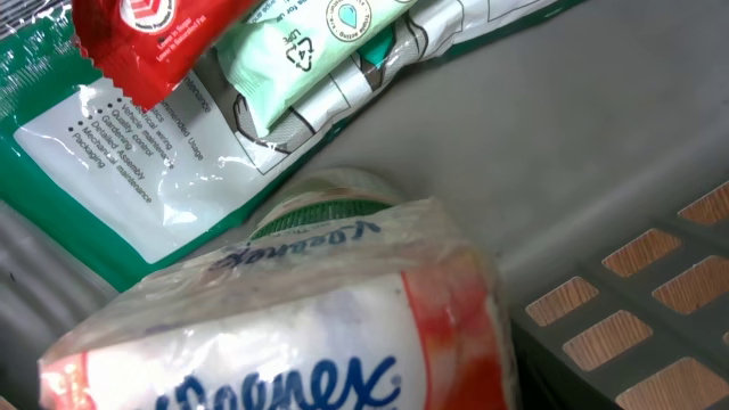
is the spot at x=624, y=170 more distant from the lens than the spot at x=156, y=206
Yes or no? -> yes
is the spot at x=74, y=186 more distant from the lens than the spot at x=352, y=24
Yes or no? -> yes
is the spot at x=627, y=311 more distant from the lens than the spot at x=612, y=120
Yes or no? -> no
Could you tell me how far apart the spot at x=74, y=186 and the spot at x=352, y=24 really are? -> Between the spot at x=74, y=186 and the spot at x=352, y=24, the distance is 4.3 inches.
Guess how far the spot at x=440, y=153 is from the lens. -> The estimated depth of the spot at x=440, y=153 from the camera is 5.8 inches.
In three-dimensional space, how far apart are the spot at x=156, y=206 and the spot at x=624, y=170? -> A string stretched from the spot at x=156, y=206 to the spot at x=624, y=170 would measure 7.5 inches.
Length of the straight line joining the spot at x=612, y=120 and the spot at x=627, y=311? -> Measured point to point, the spot at x=612, y=120 and the spot at x=627, y=311 are 3.1 inches apart.
